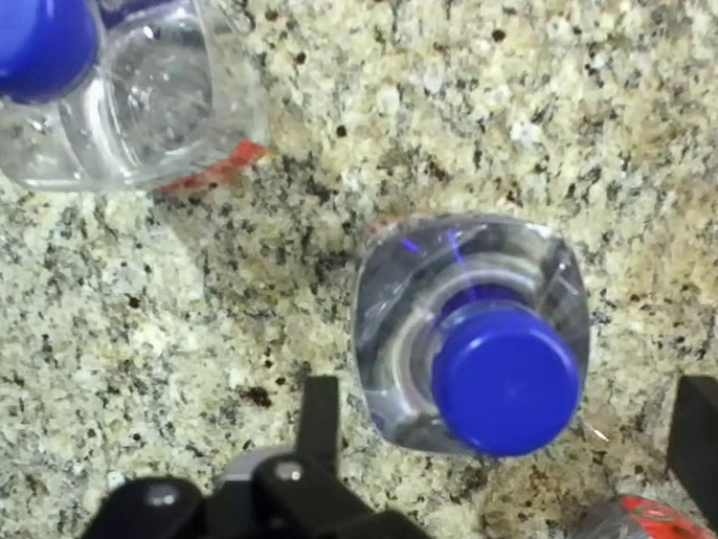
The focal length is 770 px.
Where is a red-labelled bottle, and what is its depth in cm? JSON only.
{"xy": [671, 538], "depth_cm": 30.0}
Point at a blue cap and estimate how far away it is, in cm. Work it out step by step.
Position in the image: (503, 380)
Endpoints: (448, 320), (553, 438)
Apparent size = sqrt((553 - 448)**2 + (438 - 320)**2) = 158 px
Actual size ~ 3.2 cm
Depth = focal length * actual size / apparent size = 770 * 3.2 / 158 = 15.6 cm
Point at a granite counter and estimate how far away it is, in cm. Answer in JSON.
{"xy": [285, 312], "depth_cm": 33.5}
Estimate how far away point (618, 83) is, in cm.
31.9
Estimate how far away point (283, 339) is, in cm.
33.8
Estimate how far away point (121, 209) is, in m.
0.326
